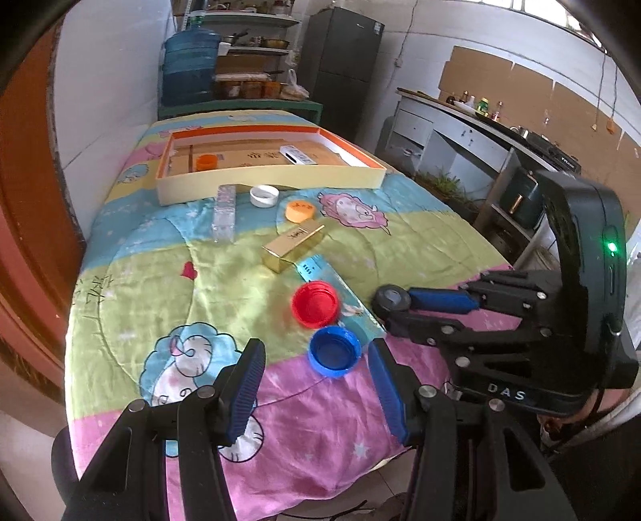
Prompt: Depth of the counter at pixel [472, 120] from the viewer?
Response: 864 mm

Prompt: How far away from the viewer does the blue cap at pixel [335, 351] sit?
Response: 146 mm

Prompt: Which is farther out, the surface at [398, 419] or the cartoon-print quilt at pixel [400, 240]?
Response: the cartoon-print quilt at pixel [400, 240]

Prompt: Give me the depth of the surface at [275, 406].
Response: 118 mm

